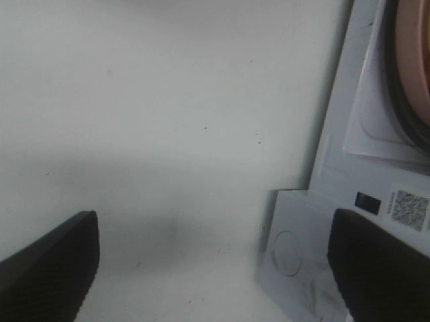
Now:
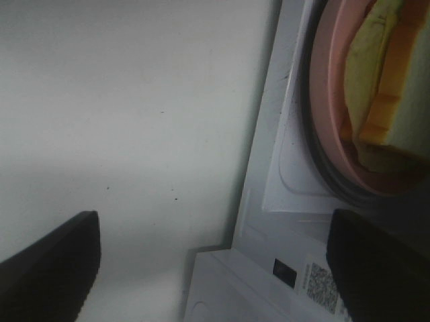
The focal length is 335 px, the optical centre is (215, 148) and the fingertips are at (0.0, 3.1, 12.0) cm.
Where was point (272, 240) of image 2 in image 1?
[354, 176]
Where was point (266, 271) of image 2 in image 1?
[347, 204]
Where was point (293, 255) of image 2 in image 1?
[378, 186]
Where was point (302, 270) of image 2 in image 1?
[386, 198]
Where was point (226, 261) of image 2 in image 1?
[306, 198]
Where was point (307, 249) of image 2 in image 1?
[393, 178]
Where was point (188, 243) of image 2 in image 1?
[269, 184]
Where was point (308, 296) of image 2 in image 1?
[392, 220]
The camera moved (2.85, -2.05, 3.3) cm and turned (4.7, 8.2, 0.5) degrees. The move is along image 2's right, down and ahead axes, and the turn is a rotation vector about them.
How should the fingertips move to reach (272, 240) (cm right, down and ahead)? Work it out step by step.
Same point in image 1: (354, 176)
Lens distortion: small
Without the rotation = (354, 176) rotated by (-4.7, -8.2, -0.5) degrees = (302, 201)
Parallax in y = 201 - 240 = -39 px
Pixels from centre = 201 - 148 = 53 px
Depth = (focal length · move down - pixels from centre · move ahead) / parallax = (335 · (-2.05) - 53 · 3.3) / (-39) = (-686.75 - 174.9) / (-39) = -861.65 / (-39) = 22.1 cm
Right of the camera = (x - centre x) · depth / focal length = (272 - 215) · 22.1 / 335 = 3.8 cm
Down from the camera = (y - centre y) · depth / focal length = (240 - 148) · 22.1 / 335 = 6.1 cm
From the fingertips = (right, down, depth) - fingertips = (3.8, 6.1, 22.1) - (0.0, 3.1, 12.0) = (3.8, 3.0, 10.1) cm
Is that point where the fingertips would close? no
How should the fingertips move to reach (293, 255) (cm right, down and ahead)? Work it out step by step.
Same point in image 1: (378, 186)
Lens distortion: small
Without the rotation = (378, 186) rotated by (-4.7, -8.2, -0.5) degrees = (324, 210)
Parallax in y = 210 - 255 = -45 px
Pixels from centre = 210 - 148 = 62 px
Depth = (focal length · move down - pixels from centre · move ahead) / parallax = (335 · (-2.05) - 62 · 3.3) / (-45) = (-686.75 - 204.6) / (-45) = -891.35 / (-45) = 19.8 cm
Right of the camera = (x - centre x) · depth / focal length = (293 - 215) · 19.8 / 335 = 4.6 cm
Down from the camera = (y - centre y) · depth / focal length = (255 - 148) · 19.8 / 335 = 6.3 cm
From the fingertips = (right, down, depth) - fingertips = (4.6, 6.3, 19.8) - (0.0, 3.1, 12.0) = (4.6, 3.2, 7.8) cm
Is that point where the fingertips would close? no
